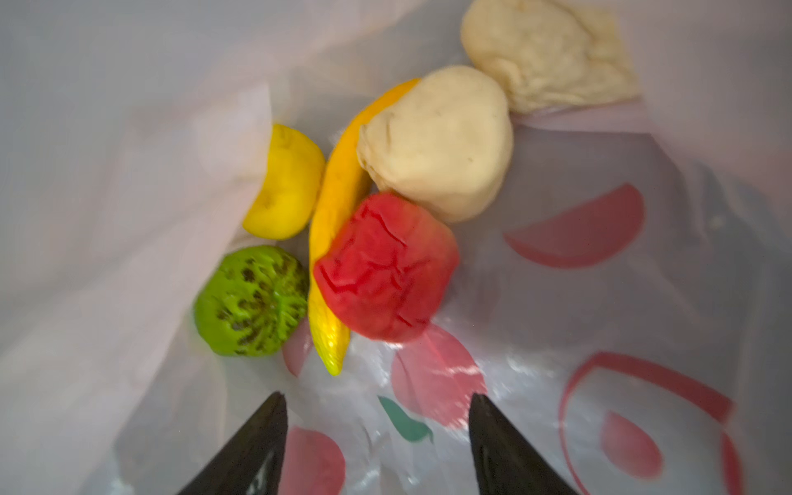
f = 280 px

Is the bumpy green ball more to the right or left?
Left
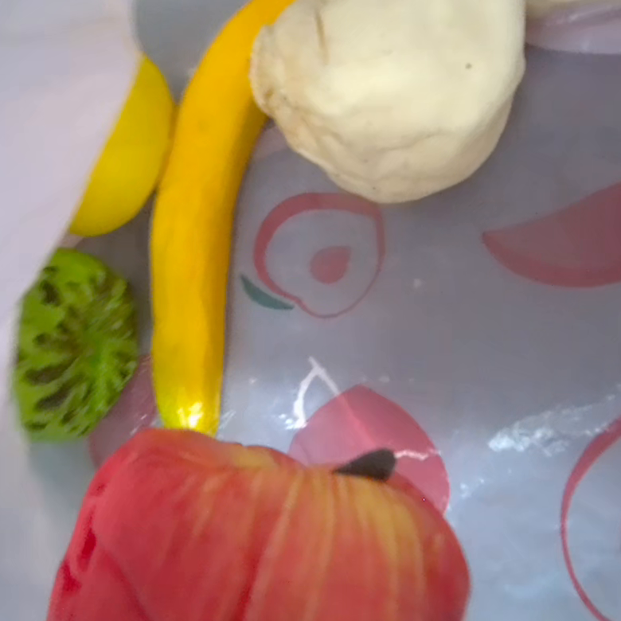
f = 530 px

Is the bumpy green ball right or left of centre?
Left
